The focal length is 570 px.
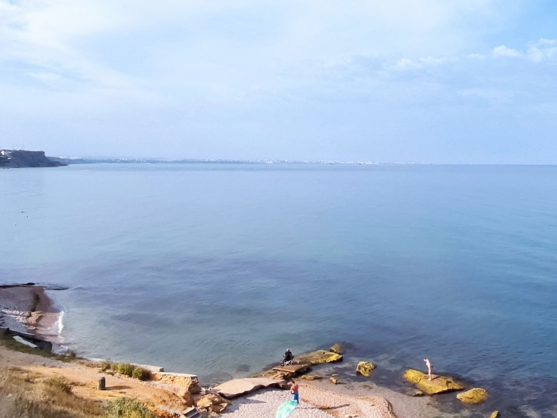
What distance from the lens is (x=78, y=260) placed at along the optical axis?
188 feet

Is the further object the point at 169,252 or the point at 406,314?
the point at 169,252

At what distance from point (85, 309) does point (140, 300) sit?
12.2 ft

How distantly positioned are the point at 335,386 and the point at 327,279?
68.8 feet

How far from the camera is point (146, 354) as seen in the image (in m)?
31.3

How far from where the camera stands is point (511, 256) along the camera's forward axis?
5500 centimetres

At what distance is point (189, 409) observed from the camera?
69.9 ft

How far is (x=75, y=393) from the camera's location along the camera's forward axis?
19.3 m

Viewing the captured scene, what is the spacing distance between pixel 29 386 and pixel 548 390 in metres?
20.7

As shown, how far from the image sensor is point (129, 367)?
85.2ft

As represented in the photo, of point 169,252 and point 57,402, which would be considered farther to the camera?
point 169,252

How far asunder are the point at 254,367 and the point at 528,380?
12893 mm

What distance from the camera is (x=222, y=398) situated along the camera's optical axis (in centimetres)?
2436

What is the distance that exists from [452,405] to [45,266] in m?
41.4

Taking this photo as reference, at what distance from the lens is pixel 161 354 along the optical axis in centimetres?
3129

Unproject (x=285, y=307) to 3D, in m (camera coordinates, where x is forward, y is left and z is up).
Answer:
(39.92, -0.70, -6.46)

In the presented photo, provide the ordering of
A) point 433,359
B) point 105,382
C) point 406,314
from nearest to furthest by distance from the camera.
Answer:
1. point 105,382
2. point 433,359
3. point 406,314

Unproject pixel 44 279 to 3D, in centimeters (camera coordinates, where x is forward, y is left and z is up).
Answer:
(4952, 1872, -538)

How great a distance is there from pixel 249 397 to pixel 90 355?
1022cm

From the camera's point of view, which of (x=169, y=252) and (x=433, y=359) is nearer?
(x=433, y=359)

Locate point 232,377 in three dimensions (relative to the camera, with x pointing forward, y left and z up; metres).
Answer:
(28.02, 1.91, -7.65)

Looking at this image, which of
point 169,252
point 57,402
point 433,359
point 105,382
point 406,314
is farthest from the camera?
point 169,252

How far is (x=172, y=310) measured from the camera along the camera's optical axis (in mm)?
39695
